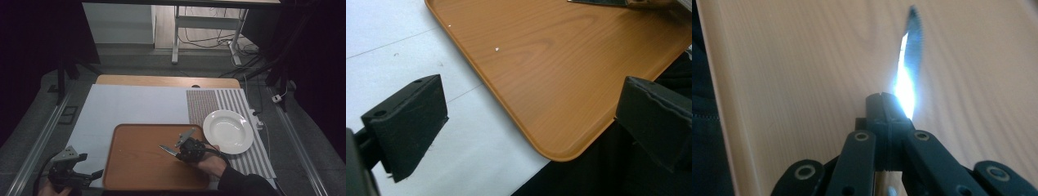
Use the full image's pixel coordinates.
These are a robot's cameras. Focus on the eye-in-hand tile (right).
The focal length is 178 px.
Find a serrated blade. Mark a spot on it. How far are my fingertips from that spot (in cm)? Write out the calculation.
Where the fingertips would meet: pixel (878, 108), depth ≈ 11.2 cm
Serrated blade: pixel (908, 69), depth ≈ 13.9 cm
Ahead = object depth - fingertip depth = 13.9 - 11.2 = 2.7 cm
Right of the fingertips ≈ 2.6 cm
Down from the fingertips ≈ -2.8 cm
Distance = sqrt(ahead^2 + right^2 + down^2) = sqrt(2.7^2 + 2.6^2 + (-2.8)^2) = 4.7 cm
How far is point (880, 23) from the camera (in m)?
0.15
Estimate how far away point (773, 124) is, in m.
0.14
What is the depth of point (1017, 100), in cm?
13.1
